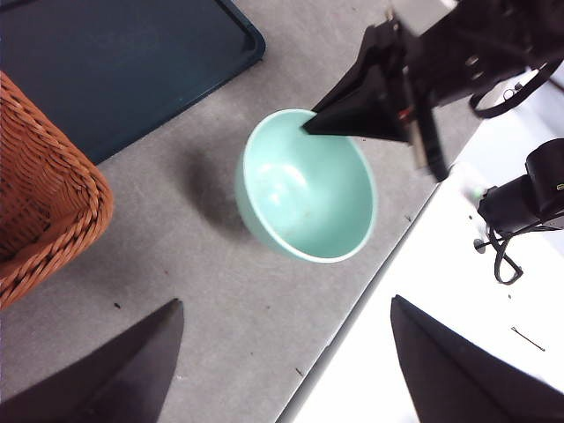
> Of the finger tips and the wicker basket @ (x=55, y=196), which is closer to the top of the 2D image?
The wicker basket @ (x=55, y=196) is nearer the top of the 2D image than the finger tips.
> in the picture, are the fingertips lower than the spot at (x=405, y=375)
No.
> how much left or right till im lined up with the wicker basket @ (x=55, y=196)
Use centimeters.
Looks like 16.2 centimeters left.
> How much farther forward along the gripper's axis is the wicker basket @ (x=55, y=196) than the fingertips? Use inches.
Estimated 6.3 inches.
